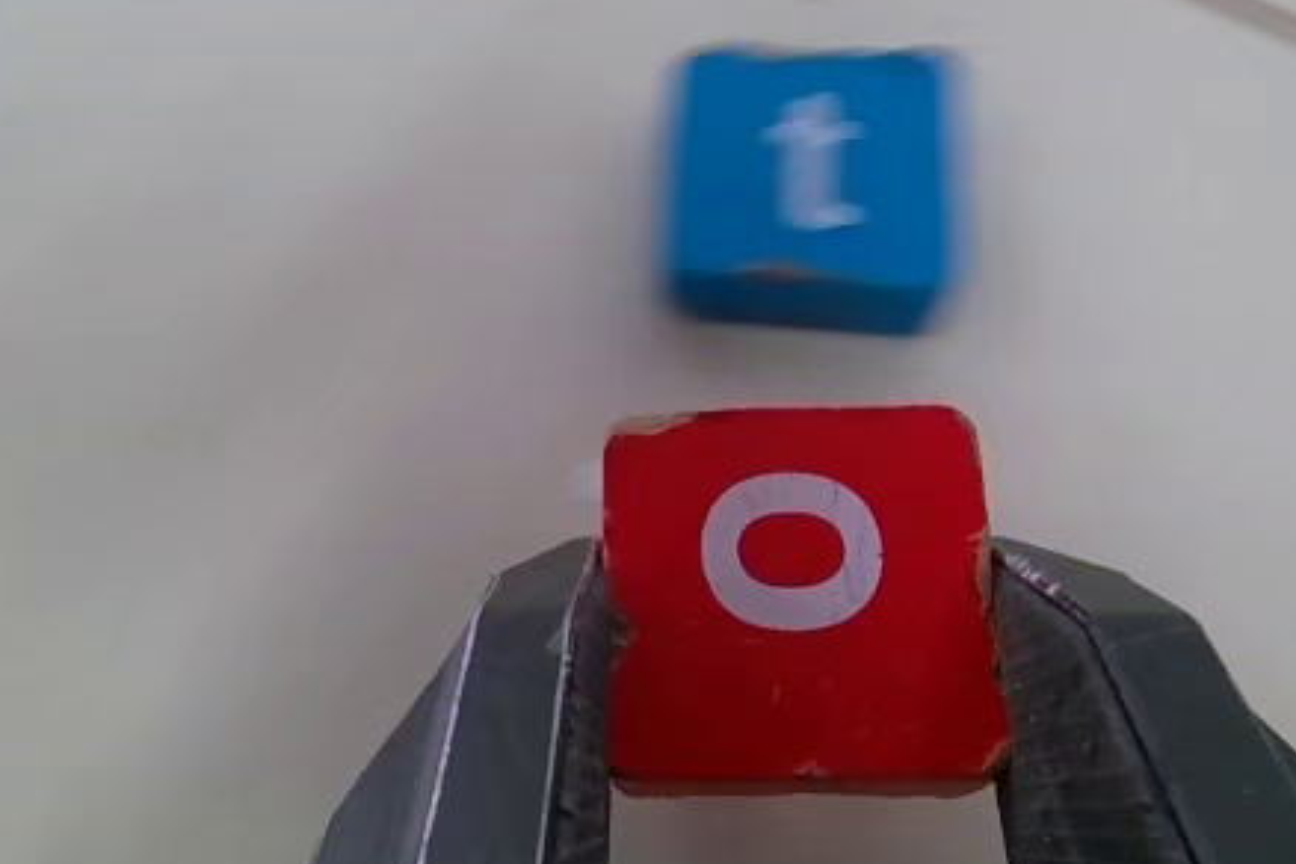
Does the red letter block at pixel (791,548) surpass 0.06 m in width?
No
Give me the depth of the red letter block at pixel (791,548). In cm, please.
9.8
